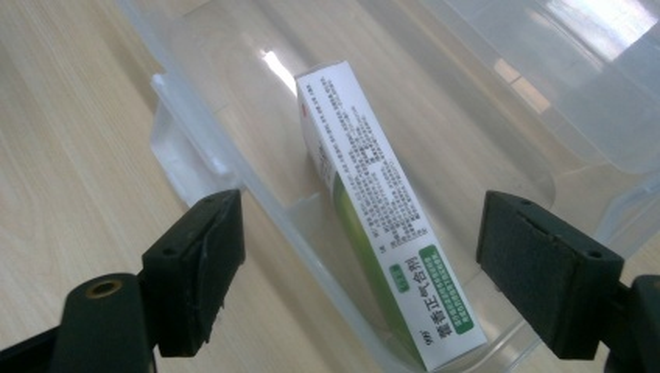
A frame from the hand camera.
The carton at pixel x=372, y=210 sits 6 inches from the camera.
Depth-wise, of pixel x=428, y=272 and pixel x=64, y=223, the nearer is pixel x=428, y=272.
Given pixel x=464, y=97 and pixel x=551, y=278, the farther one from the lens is pixel x=464, y=97.
